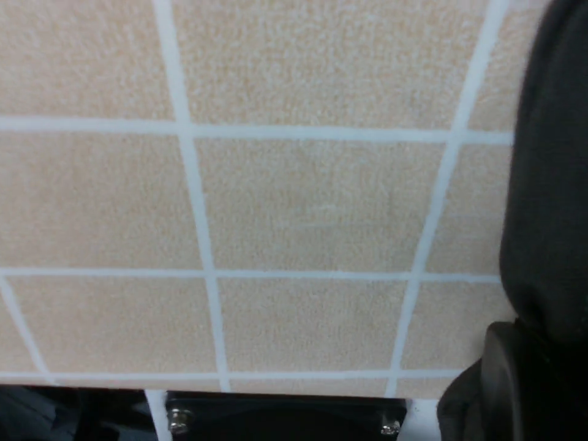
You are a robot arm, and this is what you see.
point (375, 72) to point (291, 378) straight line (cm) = 9.7
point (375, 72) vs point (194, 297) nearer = point (375, 72)
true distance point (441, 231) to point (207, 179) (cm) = 4.9
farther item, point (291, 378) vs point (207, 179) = point (291, 378)
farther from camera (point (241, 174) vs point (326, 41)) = point (241, 174)
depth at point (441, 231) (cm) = 11.3
